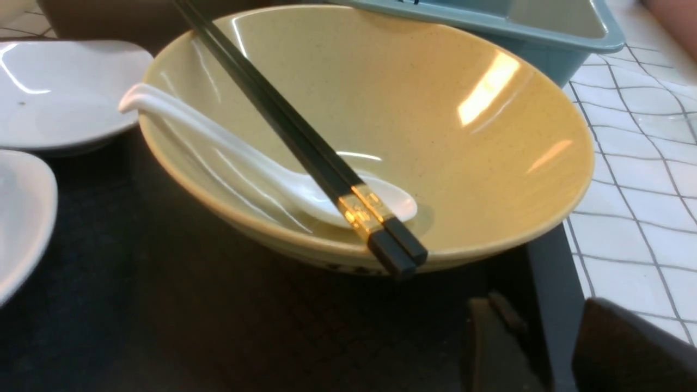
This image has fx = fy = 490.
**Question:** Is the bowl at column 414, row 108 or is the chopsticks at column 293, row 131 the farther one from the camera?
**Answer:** That would be the bowl.

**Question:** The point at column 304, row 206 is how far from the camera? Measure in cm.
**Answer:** I'd estimate 25.4 cm.

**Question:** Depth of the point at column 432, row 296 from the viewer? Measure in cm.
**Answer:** Approximately 26.0 cm.

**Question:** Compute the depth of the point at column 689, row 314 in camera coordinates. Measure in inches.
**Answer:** Estimated at 11.6 in.

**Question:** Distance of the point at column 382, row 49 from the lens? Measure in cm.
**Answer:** Around 32.0 cm.

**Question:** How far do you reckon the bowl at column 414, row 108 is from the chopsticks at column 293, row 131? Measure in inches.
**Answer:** Roughly 5.8 in.

